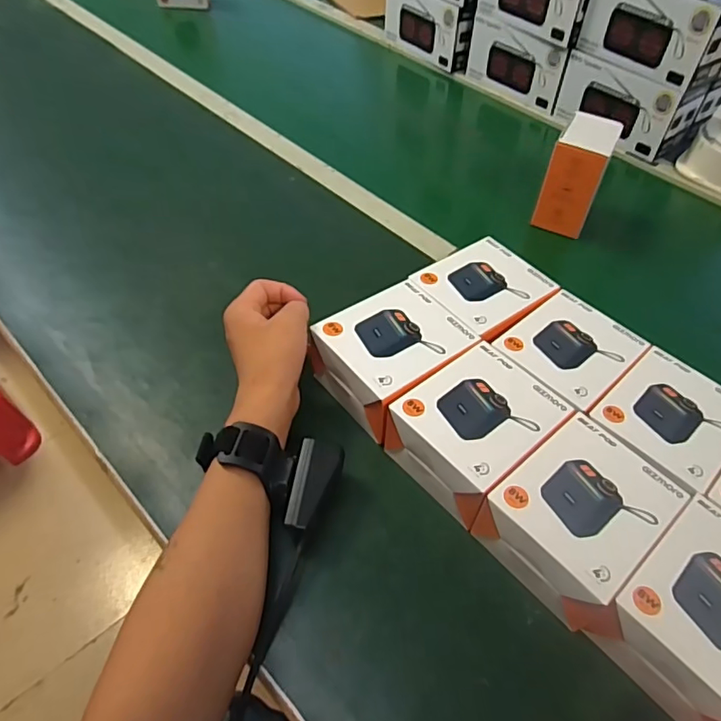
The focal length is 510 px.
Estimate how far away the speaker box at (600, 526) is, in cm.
36.8
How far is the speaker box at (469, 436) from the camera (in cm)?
40.9
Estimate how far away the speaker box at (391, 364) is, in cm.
45.5
